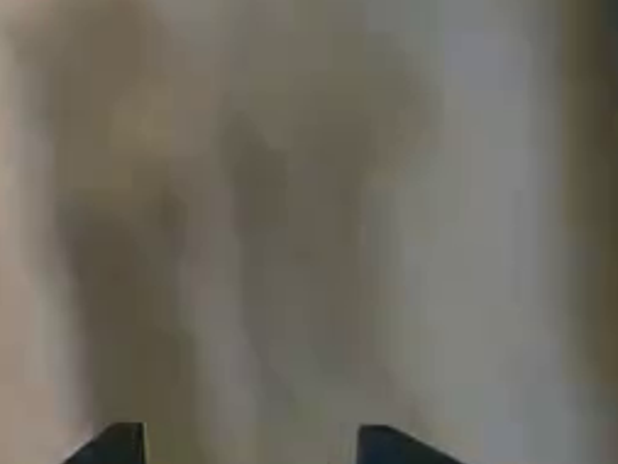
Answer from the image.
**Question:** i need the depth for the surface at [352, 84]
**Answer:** 17.9cm

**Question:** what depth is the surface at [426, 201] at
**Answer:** 17.7cm

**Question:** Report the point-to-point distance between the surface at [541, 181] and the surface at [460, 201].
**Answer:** 1.7cm

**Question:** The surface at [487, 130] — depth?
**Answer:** 17.8cm

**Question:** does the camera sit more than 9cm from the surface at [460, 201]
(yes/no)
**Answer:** yes

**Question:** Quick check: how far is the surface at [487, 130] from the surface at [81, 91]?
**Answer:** 8.9cm

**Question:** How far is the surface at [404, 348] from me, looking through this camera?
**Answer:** 17.5cm

